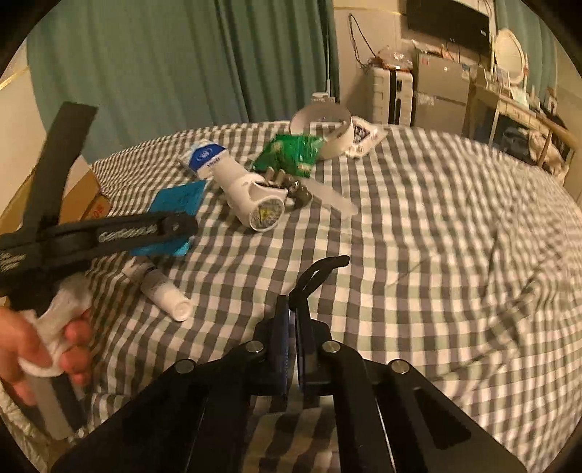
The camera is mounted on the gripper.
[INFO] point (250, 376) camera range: 2.7 inches
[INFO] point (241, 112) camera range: 68.8 inches
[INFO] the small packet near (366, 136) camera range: 10.3 inches
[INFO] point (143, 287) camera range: 6.4 inches
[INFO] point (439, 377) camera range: 3.9 inches
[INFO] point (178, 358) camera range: 5.1 inches
